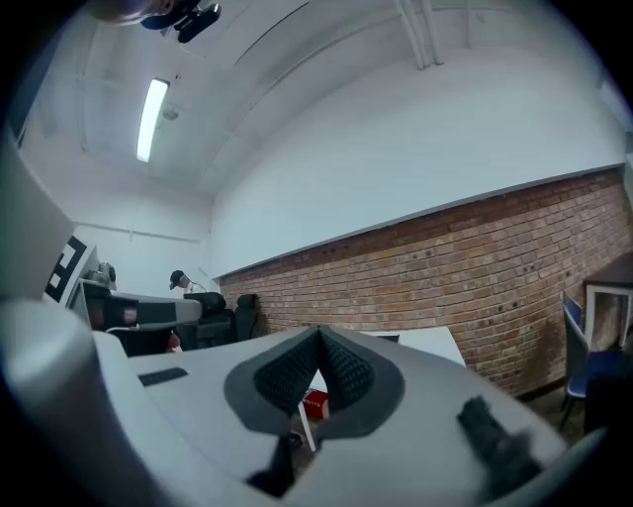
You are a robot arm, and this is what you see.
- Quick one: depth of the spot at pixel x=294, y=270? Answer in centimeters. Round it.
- roughly 141 centimeters
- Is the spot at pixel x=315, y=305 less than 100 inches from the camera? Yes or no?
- yes
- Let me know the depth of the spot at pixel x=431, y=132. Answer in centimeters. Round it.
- roughly 67 centimeters
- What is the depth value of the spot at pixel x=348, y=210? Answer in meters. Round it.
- roughly 0.98 meters
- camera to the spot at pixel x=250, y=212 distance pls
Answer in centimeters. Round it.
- roughly 172 centimeters
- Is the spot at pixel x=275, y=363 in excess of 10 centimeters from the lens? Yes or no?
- no
